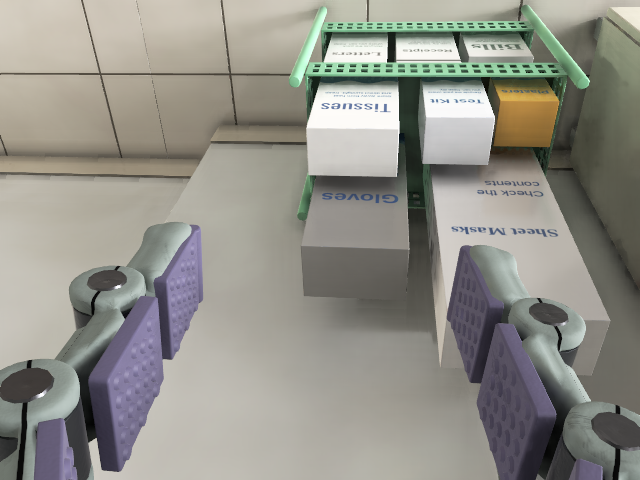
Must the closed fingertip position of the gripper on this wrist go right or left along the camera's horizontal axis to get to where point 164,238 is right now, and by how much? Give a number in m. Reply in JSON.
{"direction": "left", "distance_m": 0.038}

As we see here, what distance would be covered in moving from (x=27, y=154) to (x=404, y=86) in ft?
3.343

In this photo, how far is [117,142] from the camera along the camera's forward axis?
1396 millimetres

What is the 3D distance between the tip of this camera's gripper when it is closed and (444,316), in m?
0.489

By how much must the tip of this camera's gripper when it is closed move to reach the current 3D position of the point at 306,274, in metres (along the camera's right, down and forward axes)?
(-0.018, 0.028, 0.578)

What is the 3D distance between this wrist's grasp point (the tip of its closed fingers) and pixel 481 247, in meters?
0.041

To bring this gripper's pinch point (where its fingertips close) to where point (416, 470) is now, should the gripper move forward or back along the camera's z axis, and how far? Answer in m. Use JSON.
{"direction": "forward", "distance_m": 0.463}

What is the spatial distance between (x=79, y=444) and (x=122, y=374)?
0.013 metres

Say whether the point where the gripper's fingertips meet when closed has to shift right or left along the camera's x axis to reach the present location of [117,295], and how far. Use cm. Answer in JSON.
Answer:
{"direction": "left", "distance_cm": 4.2}

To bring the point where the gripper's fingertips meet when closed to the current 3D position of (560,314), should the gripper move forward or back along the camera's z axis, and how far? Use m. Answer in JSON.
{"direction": "back", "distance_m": 0.021}

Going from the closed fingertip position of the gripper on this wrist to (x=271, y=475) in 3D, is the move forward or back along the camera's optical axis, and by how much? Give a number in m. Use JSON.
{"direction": "forward", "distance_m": 0.464}

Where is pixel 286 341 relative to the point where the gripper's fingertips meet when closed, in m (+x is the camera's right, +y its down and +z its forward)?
(-0.046, 0.120, 0.625)

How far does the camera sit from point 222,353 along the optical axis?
0.750 meters

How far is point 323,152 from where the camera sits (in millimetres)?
763

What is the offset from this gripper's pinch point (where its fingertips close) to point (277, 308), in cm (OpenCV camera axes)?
(-6.2, 8.3, 67.9)

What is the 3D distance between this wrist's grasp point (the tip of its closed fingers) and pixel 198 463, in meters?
0.545

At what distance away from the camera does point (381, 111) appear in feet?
2.564

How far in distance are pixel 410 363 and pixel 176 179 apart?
0.811 meters

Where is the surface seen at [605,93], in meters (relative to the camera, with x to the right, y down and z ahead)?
(0.519, -0.267, 1.047)

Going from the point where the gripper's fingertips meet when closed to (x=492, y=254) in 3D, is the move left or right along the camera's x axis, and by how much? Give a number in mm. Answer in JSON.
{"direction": "right", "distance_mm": 40}
